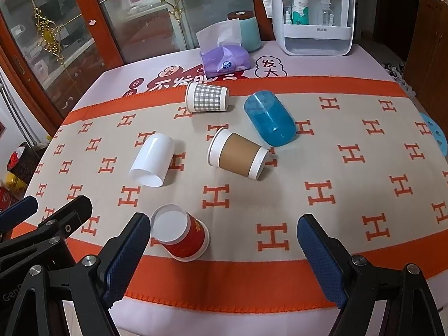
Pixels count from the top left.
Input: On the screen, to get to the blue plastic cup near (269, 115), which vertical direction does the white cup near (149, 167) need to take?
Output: up
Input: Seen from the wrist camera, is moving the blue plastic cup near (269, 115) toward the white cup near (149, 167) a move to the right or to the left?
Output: left
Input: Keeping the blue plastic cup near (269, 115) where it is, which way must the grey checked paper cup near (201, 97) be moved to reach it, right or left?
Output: right
